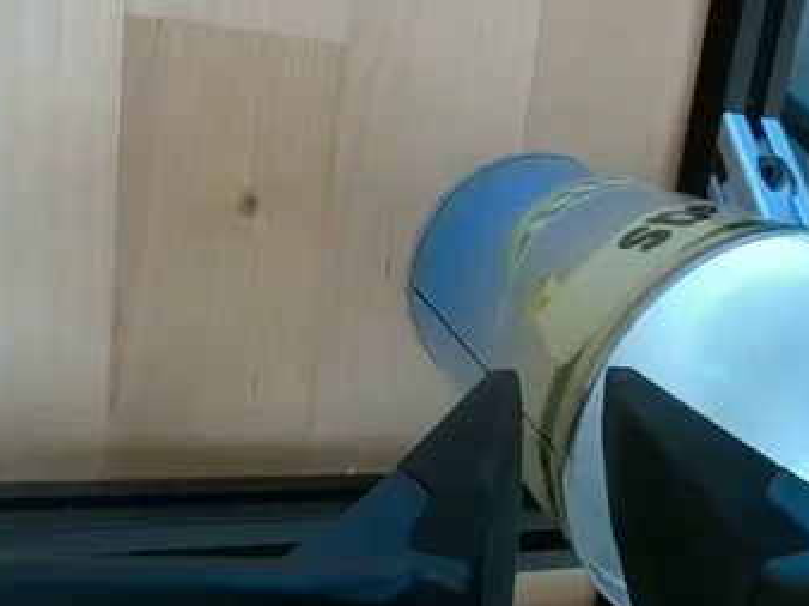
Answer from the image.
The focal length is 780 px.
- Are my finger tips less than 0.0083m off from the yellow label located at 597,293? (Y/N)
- N.
